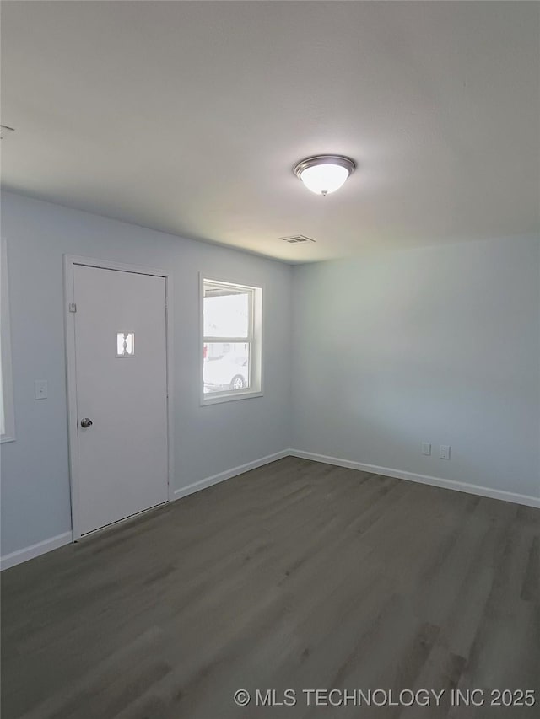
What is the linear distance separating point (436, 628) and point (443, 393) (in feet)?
8.10

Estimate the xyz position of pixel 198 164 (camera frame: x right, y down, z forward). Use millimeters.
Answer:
(-387, -1058, 2182)

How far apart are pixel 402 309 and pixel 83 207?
10.6ft

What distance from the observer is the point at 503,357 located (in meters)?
3.84

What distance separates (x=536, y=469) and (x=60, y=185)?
4.48 m

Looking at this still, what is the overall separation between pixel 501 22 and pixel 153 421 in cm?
337

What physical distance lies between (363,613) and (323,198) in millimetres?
2559

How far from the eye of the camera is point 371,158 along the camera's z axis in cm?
211

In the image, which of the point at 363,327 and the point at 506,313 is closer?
the point at 506,313

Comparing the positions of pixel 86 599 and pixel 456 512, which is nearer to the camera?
pixel 86 599

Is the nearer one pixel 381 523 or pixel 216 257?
pixel 381 523

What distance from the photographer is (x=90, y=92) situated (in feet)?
5.09

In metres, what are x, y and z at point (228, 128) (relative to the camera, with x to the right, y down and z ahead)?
(-0.19, -1.04, 1.81)

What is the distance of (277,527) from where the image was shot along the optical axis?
3.32 metres

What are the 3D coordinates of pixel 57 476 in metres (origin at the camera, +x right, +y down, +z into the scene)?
(-1.58, 0.87, 2.98)

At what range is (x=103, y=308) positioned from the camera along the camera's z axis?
10.6 feet

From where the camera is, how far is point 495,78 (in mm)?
1455

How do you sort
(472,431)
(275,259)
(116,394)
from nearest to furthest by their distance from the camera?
(116,394) → (472,431) → (275,259)

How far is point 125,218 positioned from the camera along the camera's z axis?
10.6ft

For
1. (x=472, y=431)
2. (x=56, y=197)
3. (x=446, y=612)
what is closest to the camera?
(x=446, y=612)

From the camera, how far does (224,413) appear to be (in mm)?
4363

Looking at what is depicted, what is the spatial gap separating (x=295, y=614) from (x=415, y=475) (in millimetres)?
2546

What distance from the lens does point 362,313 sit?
468 centimetres
